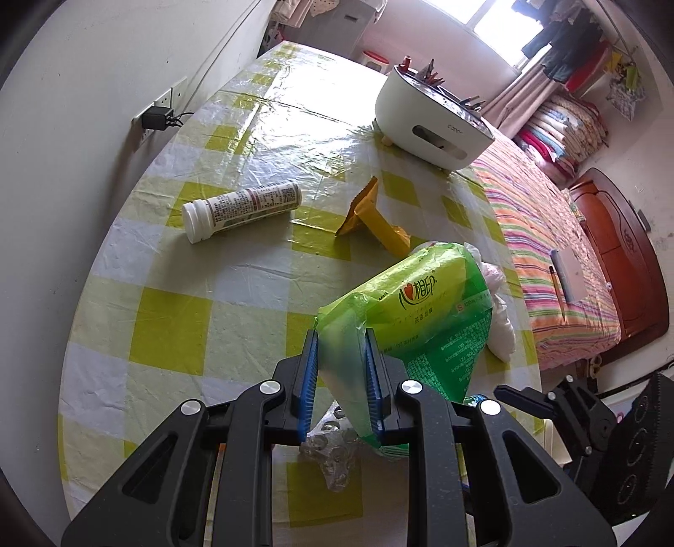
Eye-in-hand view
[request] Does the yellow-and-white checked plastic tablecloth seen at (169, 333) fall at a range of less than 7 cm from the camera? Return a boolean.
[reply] false
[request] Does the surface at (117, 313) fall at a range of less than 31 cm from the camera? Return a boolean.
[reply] true
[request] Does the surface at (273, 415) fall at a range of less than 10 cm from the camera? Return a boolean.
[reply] true
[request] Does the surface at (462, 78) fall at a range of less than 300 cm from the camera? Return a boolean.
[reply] true
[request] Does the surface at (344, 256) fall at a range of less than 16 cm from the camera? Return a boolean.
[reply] false
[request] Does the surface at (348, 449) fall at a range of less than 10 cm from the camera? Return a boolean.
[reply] false
